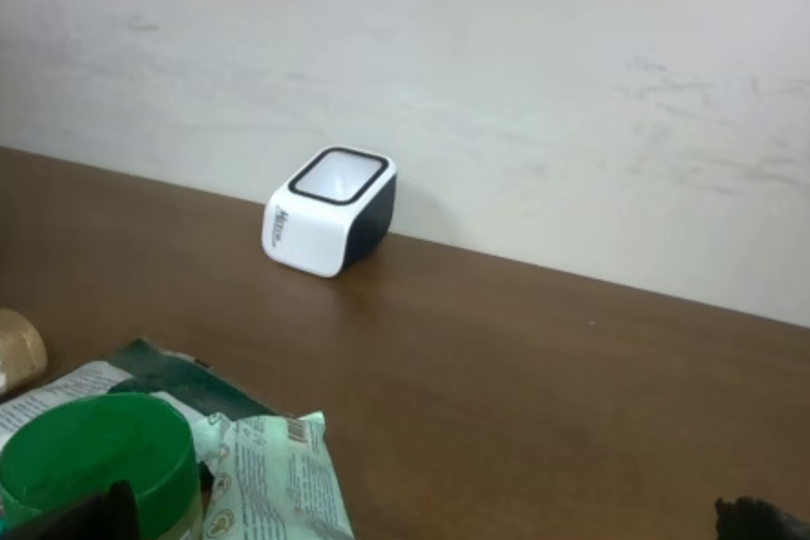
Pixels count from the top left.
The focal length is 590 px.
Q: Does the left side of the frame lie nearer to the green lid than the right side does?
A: Yes.
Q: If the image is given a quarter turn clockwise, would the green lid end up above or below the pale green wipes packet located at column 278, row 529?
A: Above.
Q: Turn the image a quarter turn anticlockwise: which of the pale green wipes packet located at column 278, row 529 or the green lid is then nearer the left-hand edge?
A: The green lid.
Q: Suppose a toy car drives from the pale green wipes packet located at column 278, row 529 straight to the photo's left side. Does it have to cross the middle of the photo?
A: No.
